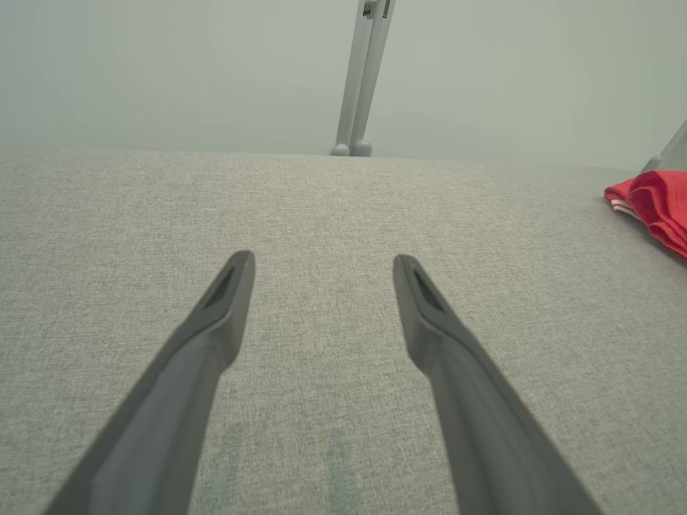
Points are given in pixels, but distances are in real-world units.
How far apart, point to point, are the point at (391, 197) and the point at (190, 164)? 18.9 cm or so.
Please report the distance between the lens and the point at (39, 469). Approximately 12.4 cm.
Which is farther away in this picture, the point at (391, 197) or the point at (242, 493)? I think the point at (391, 197).
